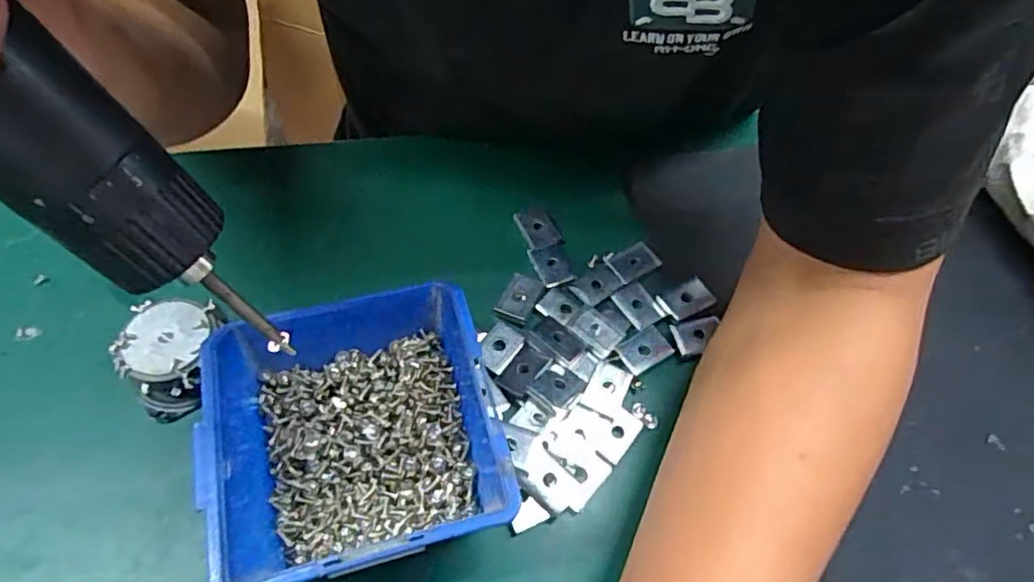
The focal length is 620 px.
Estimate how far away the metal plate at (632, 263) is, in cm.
36.9
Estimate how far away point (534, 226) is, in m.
0.37
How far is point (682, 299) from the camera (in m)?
0.35
